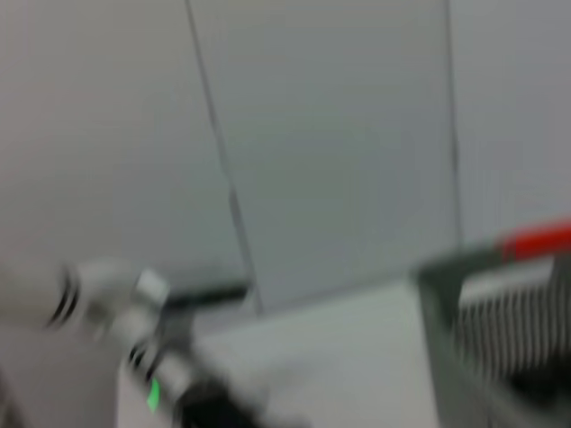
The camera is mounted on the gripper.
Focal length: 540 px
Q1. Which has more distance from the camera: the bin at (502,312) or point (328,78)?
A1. Point (328,78) is farther.

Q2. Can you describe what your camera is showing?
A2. A blurry, tilted view shows a white and black robot arm with a small green light on the left, a white surface below pale grey panels, and a grey basket with a red part on its rim at the right.

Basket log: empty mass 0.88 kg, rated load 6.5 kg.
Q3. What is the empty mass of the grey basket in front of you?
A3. 0.88 kg

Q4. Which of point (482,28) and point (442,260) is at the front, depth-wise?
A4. The nearer one is point (442,260).

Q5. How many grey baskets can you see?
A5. There is one grey basket, partly in view on the right.

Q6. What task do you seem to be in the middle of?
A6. A robot arm seems to be working over a white table with a grey basket on it, but the exact task isn't clear from this blurry view.

